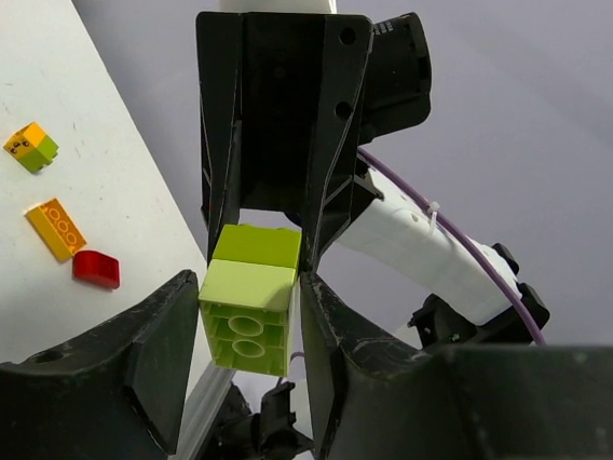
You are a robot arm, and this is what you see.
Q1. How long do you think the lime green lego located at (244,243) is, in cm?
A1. 3.1 cm.

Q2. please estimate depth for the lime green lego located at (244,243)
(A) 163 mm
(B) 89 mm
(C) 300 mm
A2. A

